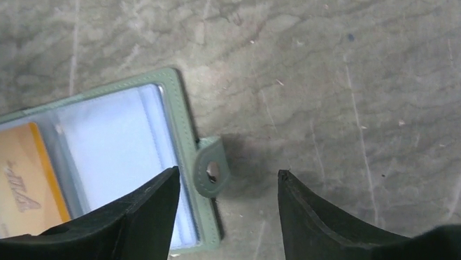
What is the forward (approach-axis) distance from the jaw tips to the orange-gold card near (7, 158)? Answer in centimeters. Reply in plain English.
The forward offset of the orange-gold card near (7, 158) from the gripper's fingertips along the tool axis is 2.5cm.
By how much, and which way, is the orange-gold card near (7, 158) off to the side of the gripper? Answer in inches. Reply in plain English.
Seen from the wrist camera, the orange-gold card near (7, 158) is offset from the fingertips by 5.3in to the left.
